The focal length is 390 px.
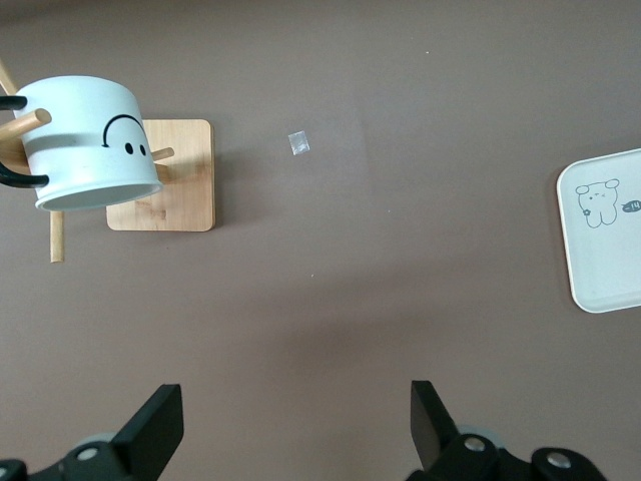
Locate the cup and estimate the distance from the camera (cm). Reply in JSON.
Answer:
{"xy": [88, 146], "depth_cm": 28.7}

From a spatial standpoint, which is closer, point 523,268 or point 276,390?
point 523,268

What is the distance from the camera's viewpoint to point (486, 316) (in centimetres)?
57.0

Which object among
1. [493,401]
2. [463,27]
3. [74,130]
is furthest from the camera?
[493,401]

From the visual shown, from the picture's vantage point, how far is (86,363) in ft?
2.01

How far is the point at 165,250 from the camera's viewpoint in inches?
23.10

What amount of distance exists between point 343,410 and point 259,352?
0.16 meters

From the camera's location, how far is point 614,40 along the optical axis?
1.707 feet

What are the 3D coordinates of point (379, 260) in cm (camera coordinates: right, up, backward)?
(8.1, -2.2, -57.0)

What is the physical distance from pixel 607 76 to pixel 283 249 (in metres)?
0.51

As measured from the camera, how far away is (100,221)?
0.59m

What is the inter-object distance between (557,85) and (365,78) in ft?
0.87

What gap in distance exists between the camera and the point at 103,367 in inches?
24.09

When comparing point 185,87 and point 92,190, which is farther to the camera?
point 185,87

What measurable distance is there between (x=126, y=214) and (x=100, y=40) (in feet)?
0.83

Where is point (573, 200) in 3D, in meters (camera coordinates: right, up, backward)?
(0.353, 0.062, -0.544)

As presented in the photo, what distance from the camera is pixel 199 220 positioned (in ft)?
1.88

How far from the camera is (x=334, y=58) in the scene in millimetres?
544

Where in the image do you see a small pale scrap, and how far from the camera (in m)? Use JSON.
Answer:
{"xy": [298, 144], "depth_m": 0.559}
